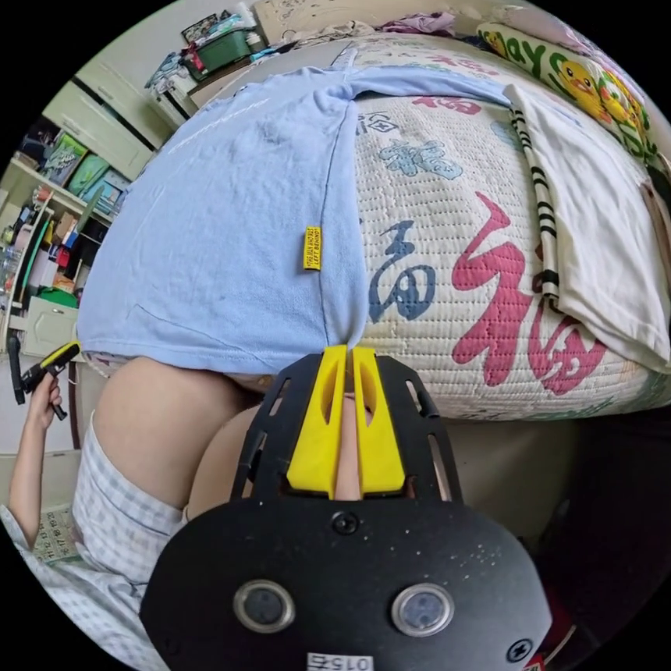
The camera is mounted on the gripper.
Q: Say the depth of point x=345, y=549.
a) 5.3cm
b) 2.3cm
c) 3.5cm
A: c)
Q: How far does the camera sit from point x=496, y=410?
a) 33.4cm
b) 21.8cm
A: b)
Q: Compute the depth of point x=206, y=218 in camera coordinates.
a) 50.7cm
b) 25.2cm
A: b)
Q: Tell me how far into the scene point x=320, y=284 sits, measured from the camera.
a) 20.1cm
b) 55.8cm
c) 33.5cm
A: a)
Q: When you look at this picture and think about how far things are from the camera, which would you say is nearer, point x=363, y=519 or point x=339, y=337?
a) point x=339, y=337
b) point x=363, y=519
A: b)
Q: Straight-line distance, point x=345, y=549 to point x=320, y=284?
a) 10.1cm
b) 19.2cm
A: b)
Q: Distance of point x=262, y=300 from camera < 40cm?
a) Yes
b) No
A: a)
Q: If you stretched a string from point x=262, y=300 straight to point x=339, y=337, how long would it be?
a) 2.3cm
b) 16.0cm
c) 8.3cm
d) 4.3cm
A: c)
